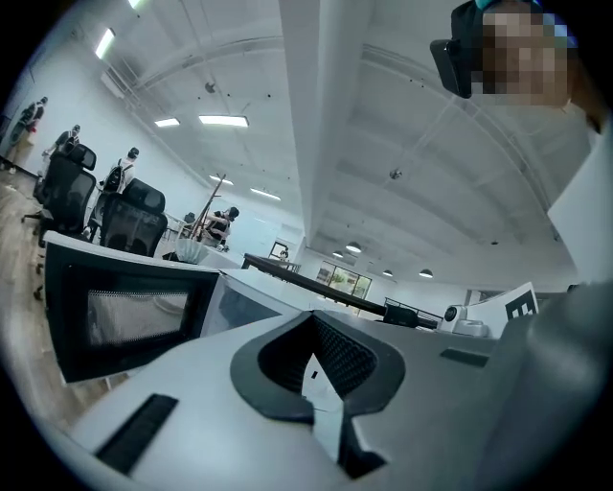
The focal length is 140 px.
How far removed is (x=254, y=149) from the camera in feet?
10.609

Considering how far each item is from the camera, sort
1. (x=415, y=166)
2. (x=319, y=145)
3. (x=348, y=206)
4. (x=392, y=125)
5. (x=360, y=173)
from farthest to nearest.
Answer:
(x=348, y=206)
(x=360, y=173)
(x=415, y=166)
(x=392, y=125)
(x=319, y=145)

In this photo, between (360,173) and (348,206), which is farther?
(348,206)

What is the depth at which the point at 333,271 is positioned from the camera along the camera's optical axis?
574.8cm

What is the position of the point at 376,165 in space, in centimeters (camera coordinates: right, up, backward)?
(139.7, 158.6, -255.4)

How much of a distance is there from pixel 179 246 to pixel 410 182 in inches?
154.33

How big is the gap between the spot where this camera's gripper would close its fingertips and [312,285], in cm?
95.6

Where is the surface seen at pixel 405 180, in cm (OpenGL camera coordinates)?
(204.3, 131.9, -254.7)

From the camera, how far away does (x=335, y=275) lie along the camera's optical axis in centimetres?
570.0

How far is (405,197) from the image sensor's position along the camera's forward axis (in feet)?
9.552

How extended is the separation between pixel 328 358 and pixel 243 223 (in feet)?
18.066

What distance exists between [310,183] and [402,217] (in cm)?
299.3

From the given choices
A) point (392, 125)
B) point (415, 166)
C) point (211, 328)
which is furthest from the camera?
point (415, 166)

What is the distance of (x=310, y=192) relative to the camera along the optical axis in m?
2.202

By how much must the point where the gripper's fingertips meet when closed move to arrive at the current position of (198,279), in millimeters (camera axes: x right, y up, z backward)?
(-248, -25, -162)

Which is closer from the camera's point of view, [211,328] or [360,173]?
[211,328]

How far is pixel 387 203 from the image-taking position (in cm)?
337.1

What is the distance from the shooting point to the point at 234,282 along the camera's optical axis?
346 millimetres

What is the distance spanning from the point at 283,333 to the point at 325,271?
5.820 metres

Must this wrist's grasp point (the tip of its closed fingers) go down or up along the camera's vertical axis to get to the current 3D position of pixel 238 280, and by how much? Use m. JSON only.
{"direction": "down", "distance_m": 0.040}

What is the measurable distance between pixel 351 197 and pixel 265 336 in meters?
4.034

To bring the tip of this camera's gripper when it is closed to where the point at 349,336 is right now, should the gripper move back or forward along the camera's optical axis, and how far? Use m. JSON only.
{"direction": "back", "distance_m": 0.038}

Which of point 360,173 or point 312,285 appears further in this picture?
point 360,173

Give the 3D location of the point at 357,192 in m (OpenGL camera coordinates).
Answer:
(1.274, 1.315, -3.459)

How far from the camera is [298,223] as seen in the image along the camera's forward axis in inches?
210.44

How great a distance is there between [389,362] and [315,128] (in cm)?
151.1

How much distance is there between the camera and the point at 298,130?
1.150m
